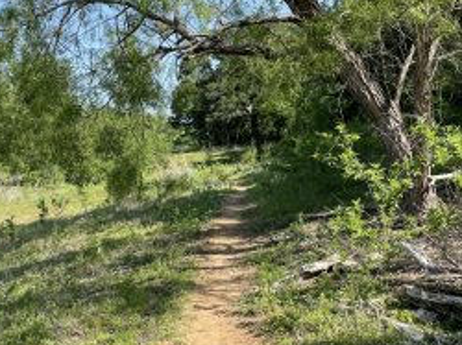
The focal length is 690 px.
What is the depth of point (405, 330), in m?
6.38
